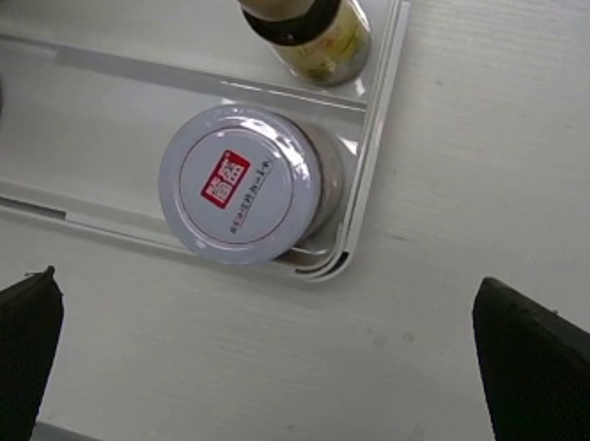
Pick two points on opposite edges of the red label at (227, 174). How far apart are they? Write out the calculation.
True size: about 2.1 cm
Endpoints: (211, 203), (239, 155)
Size in the image = sqrt((239 - 211)^2 + (203 - 155)^2) = 56 px
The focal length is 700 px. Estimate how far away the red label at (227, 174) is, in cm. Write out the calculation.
Distance = focal length * true size / size in the image = 700 * 2.1 / 56 = 26.2 cm
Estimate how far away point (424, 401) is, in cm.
36.4
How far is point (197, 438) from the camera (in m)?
0.386
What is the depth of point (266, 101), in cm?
35.2
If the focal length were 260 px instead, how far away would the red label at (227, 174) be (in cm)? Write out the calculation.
Distance = focal length * true size / size in the image = 260 * 2.1 / 56 = 9.8 cm
